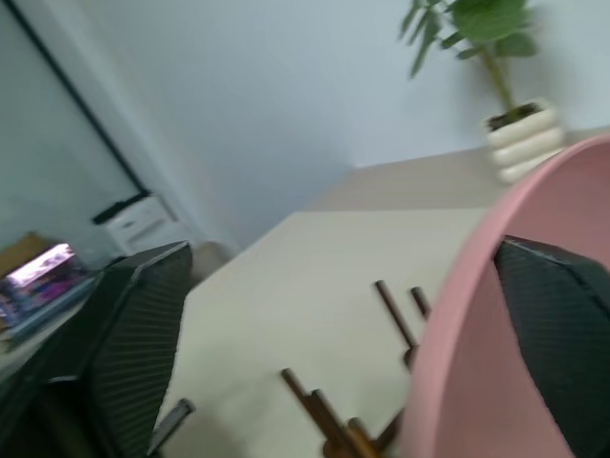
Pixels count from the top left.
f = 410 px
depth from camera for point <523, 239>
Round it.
I'd say 9 cm.

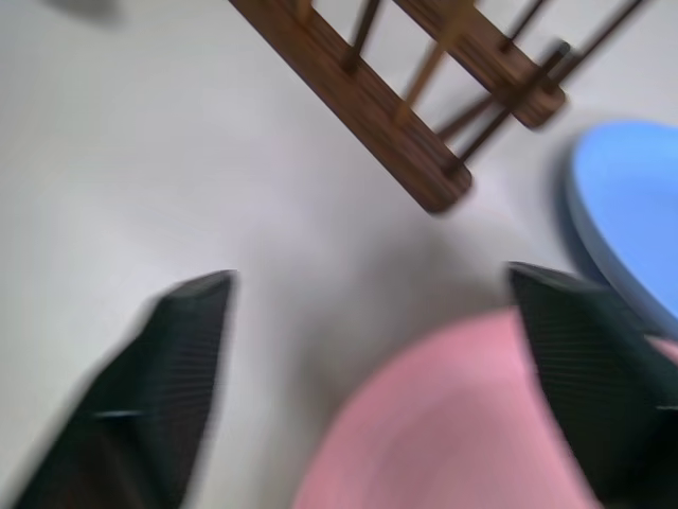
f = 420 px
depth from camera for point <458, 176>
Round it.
I'd say 22 cm.

